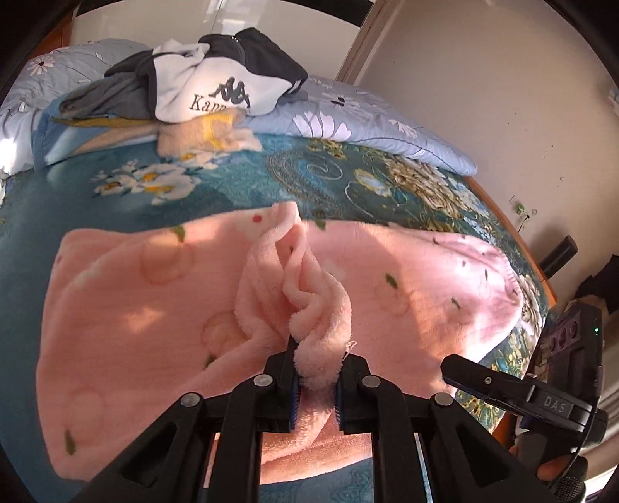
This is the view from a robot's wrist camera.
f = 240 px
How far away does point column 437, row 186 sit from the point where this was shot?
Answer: about 23.3 in
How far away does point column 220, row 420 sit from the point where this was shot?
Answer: about 2.5 in
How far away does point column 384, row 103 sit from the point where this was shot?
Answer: about 38.3 in
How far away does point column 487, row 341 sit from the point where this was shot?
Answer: about 9.5 in
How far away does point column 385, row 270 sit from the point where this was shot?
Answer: about 10.1 in
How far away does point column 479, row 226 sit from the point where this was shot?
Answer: about 21.6 in
